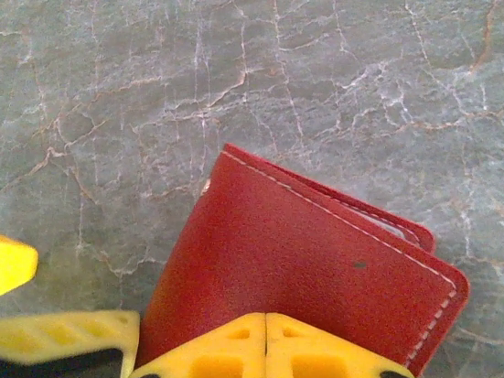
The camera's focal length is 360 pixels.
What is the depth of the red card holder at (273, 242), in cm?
10.4
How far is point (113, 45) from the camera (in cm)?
15.8
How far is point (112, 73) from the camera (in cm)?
15.5
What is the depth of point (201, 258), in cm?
10.9
